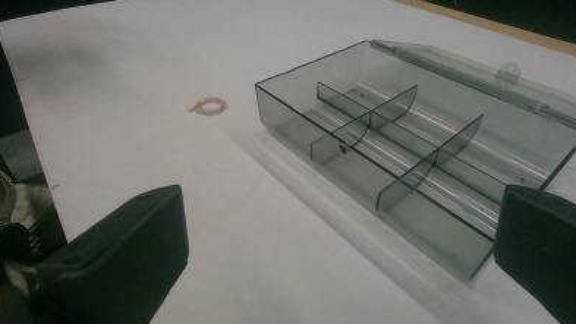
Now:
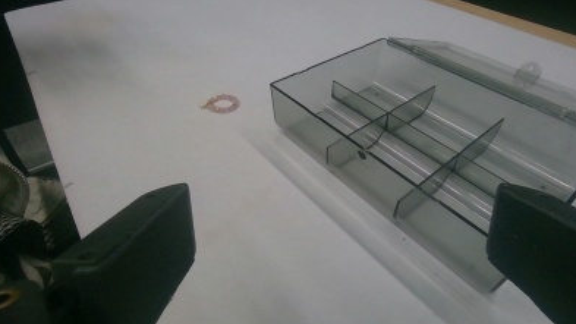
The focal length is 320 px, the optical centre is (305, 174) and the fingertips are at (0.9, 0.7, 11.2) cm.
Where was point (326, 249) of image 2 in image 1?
[310, 243]
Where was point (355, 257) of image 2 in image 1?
[339, 250]
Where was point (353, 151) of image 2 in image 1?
[336, 147]
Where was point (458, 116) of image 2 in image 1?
[440, 114]
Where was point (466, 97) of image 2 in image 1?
[447, 95]
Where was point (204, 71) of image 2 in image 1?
[192, 75]
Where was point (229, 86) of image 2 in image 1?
[216, 89]
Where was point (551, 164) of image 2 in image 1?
[529, 157]
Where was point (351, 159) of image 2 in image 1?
[336, 156]
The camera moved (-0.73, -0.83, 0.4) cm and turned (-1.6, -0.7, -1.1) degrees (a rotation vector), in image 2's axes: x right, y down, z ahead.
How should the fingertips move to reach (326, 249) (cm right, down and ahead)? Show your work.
In image 1: (310, 243)
Lens distortion: small
Without the rotation = (310, 243) rotated by (1.6, 0.7, 1.1) degrees = (313, 234)
Disparity in y = 234 - 249 = -15 px
Pixels from centre = 234 - 174 = 60 px
Depth = (focal length * move down - pixels from centre * move ahead) / disparity = (320 * (-0.83) - 60 * 0.4) / (-15) = (-265.6 - 24) / (-15) = -289.6 / (-15) = 19.3 cm
Right of the camera = (x - centre x) * depth / focal length = (326 - 305) * 19.3 / 320 = 1.3 cm
Down from the camera = (y - centre y) * depth / focal length = (249 - 174) * 19.3 / 320 = 4.5 cm
Offset = (right, down, depth) - fingertips = (1.3, 4.5, 19.3) - (0.9, 0.7, 11.2) = (0.4, 3.8, 8.1) cm
Between the fingers? no
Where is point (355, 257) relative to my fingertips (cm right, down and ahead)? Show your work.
In image 1: (339, 250)
Lens distortion: small
Without the rotation = (339, 250) rotated by (1.6, 0.7, 1.1) degrees = (341, 241)
Disparity in y = 241 - 257 = -16 px
Pixels from centre = 241 - 174 = 67 px
Depth = (focal length * move down - pixels from centre * move ahead) / disparity = (320 * (-0.83) - 67 * 0.4) / (-16) = (-265.6 - 26.8) / (-16) = -292.4 / (-16) = 18.3 cm
Right of the camera = (x - centre x) * depth / focal length = (355 - 305) * 18.3 / 320 = 2.9 cm
Down from the camera = (y - centre y) * depth / focal length = (257 - 174) * 18.3 / 320 = 4.7 cm
Offset = (right, down, depth) - fingertips = (2.9, 4.7, 18.3) - (0.9, 0.7, 11.2) = (2.0, 4.0, 7.1) cm
Between the fingers? no
